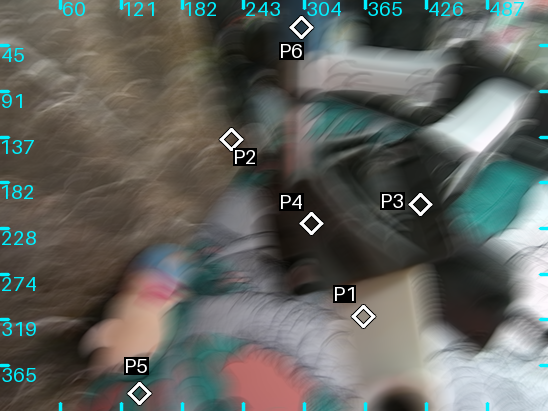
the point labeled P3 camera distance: 0.154 meters
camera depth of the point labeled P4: 0.117 meters
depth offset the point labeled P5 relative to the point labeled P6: 0.534 meters
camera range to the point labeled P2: 0.622 meters
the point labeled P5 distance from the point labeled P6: 0.674 meters
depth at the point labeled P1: 0.161 meters
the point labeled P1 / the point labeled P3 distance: 0.060 meters
